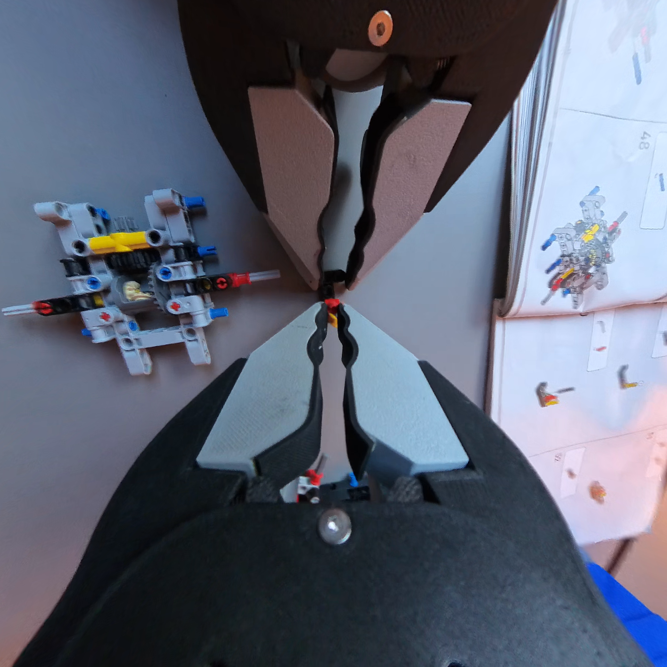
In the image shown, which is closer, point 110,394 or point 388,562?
point 388,562

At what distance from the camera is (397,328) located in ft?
0.620

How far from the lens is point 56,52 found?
0.123 m

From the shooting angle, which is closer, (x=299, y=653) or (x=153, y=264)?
(x=299, y=653)

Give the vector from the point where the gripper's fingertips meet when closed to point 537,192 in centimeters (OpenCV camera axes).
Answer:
(11.9, -6.8, 1.0)

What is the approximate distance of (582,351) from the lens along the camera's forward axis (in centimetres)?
21.4

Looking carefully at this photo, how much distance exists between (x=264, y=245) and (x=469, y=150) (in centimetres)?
10.8

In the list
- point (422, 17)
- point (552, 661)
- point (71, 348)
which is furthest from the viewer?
point (71, 348)

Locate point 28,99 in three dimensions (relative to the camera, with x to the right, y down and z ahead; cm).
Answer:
(-13.6, -10.5, 12.5)

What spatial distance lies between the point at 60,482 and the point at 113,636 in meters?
0.209

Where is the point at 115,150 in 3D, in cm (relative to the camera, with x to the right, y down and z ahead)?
(-10.6, -8.9, 13.6)

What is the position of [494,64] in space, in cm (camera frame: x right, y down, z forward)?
(4.4, -7.3, 7.6)

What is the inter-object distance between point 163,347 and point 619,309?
317 mm

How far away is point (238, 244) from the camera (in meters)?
0.157

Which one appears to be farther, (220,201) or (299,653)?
(220,201)

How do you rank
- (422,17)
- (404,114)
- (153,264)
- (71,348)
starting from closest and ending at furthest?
(422,17) → (404,114) → (153,264) → (71,348)

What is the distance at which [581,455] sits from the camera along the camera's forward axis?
250 millimetres

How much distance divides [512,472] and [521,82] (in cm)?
10.5

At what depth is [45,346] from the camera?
0.509 ft

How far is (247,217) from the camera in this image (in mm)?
154

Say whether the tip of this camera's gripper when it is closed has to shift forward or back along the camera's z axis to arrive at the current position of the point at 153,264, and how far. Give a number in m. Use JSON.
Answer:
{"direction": "back", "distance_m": 0.018}

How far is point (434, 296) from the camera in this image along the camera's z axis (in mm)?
187

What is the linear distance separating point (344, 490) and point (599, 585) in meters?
0.301

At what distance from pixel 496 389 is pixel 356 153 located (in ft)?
0.619

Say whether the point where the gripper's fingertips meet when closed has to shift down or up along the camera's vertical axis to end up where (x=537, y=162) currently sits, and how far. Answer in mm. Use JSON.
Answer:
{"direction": "up", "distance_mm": 84}

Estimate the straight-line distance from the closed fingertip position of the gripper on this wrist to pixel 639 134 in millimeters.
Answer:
211

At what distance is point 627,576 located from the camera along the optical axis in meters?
0.336
